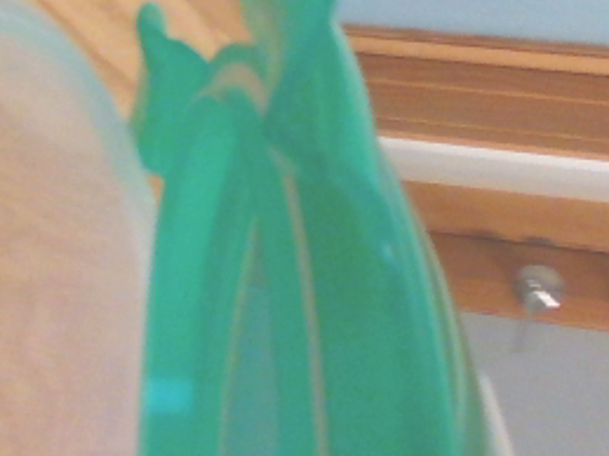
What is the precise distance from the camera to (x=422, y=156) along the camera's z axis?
216.3 cm

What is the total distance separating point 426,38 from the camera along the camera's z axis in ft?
6.373

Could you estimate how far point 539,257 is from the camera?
7.482ft

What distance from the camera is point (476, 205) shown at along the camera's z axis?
2.284 metres

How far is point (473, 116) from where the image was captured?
2.027 metres

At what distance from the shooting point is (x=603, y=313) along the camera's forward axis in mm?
2214
